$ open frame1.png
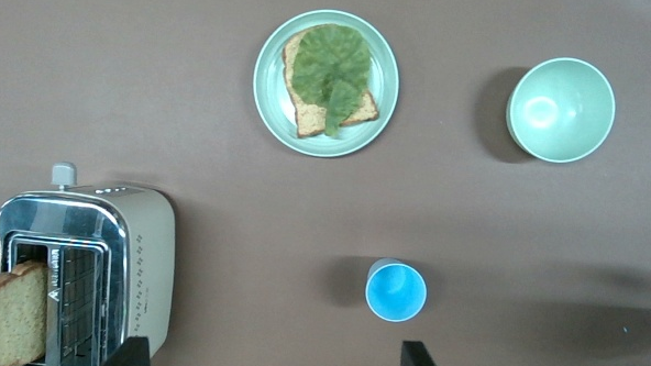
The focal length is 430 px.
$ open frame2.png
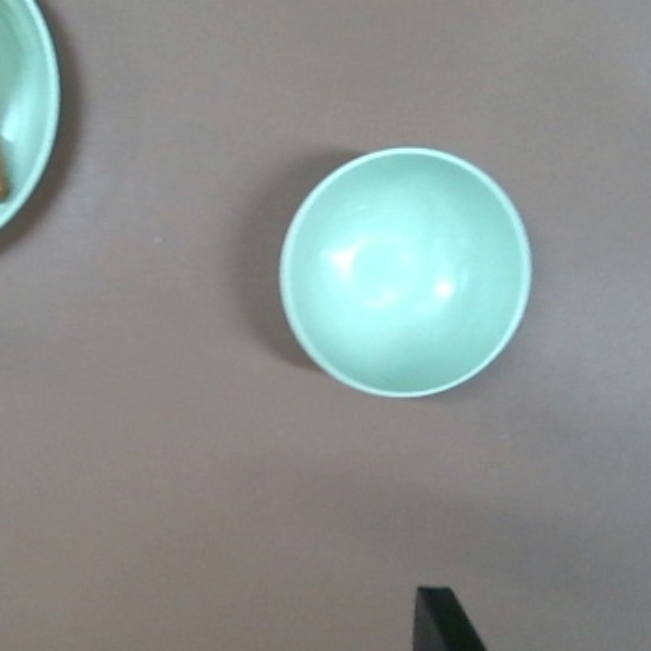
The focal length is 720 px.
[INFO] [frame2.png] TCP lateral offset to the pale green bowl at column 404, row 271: 104 mm to the right
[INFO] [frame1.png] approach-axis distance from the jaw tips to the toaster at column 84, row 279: 346 mm
